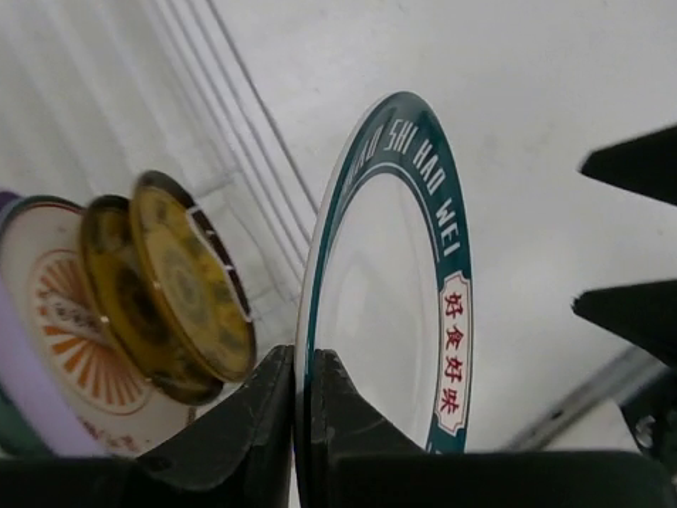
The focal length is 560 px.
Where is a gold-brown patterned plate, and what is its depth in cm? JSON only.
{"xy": [131, 324], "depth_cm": 32.2}
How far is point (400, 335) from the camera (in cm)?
22.9
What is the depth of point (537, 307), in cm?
53.1
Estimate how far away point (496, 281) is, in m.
0.517
